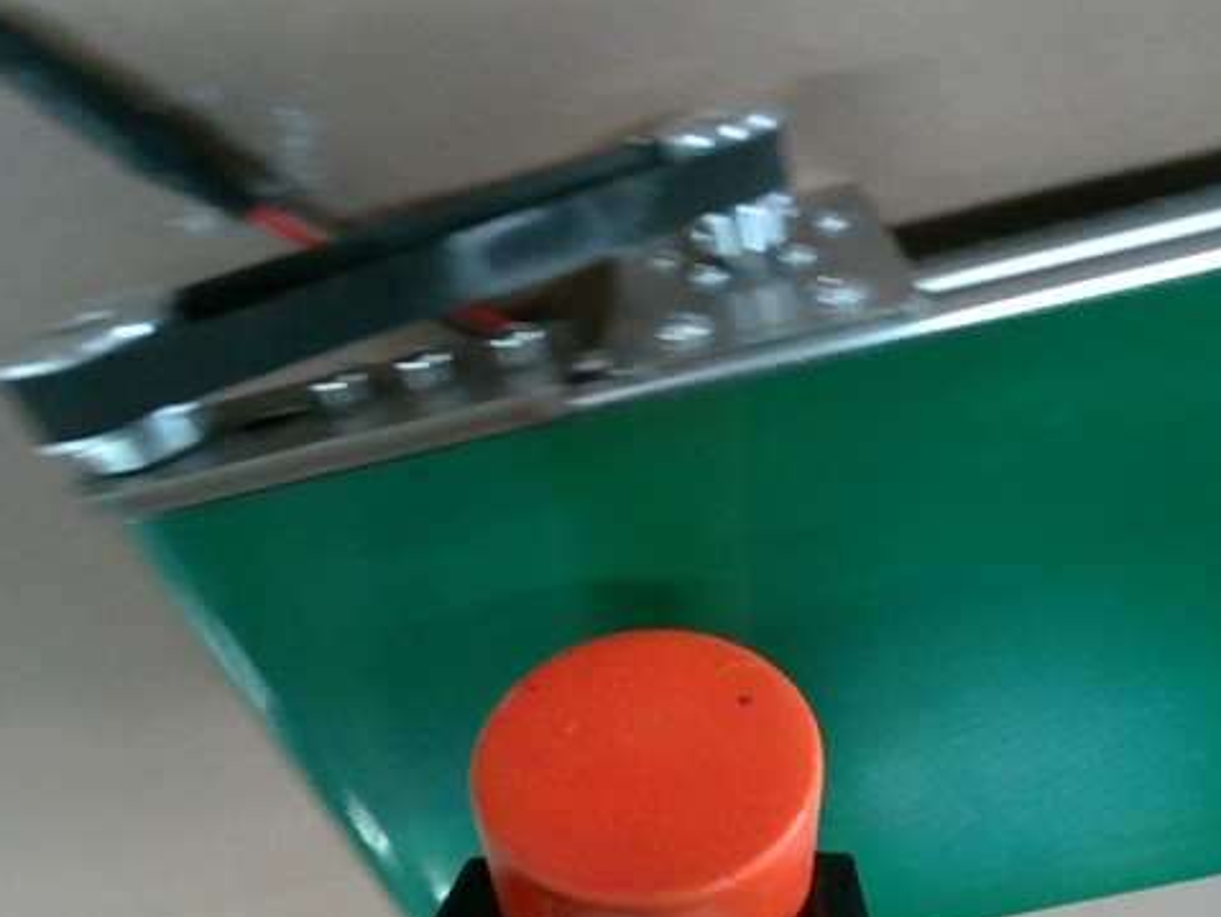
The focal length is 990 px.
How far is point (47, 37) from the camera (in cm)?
17.5
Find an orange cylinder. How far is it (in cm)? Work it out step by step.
Position in the image: (650, 765)
Opposite edges: (494, 883), (808, 883)
Size in the image = 808 − 494 = 314 px
Physical size ≈ 4.0 cm
Depth = focal length × physical size / size in the image = 990 × 4.0 / 314 = 12.6 cm
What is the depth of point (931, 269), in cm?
15.6
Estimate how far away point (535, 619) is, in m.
0.172
